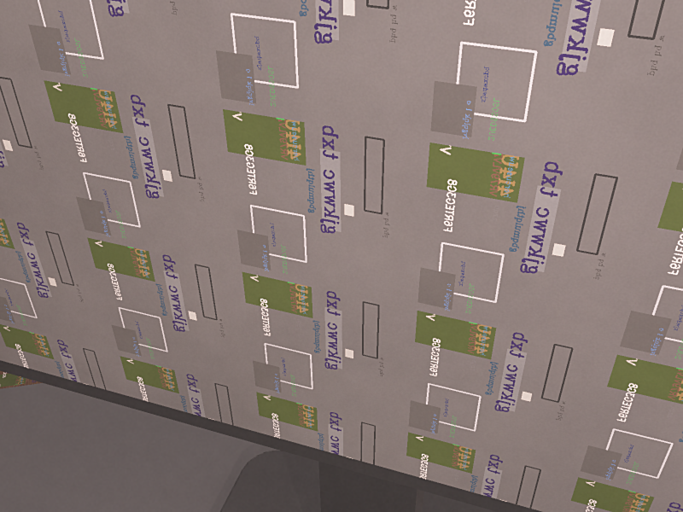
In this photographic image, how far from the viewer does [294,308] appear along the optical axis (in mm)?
327

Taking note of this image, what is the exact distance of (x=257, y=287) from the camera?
1.070 feet

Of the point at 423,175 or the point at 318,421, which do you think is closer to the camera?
the point at 423,175

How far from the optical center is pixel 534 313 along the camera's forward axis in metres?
0.285

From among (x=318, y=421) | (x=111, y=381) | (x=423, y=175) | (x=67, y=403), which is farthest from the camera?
(x=67, y=403)

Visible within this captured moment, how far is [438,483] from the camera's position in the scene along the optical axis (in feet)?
1.210

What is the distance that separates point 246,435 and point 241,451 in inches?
6.89

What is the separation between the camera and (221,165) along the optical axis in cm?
29.1

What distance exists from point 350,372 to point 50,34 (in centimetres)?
18.6

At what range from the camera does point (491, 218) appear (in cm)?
26.5

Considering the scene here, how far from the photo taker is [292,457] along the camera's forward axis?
0.548 meters

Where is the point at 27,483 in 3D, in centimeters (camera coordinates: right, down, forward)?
(-22.8, 16.5, 54.4)

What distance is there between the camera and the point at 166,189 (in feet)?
1.013

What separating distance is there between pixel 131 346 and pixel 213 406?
5.2 centimetres

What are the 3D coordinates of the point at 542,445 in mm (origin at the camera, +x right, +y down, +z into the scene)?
(88, 82, 327)

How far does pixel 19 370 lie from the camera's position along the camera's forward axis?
435 millimetres

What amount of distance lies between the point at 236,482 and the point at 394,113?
0.360 meters

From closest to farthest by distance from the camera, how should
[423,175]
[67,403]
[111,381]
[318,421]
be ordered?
1. [423,175]
2. [318,421]
3. [111,381]
4. [67,403]

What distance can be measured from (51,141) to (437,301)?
0.568ft

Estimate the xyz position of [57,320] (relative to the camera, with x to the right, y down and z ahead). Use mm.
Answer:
(-148, 34, 391)

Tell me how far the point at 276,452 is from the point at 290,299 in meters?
0.261

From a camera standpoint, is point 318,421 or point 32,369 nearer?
point 318,421
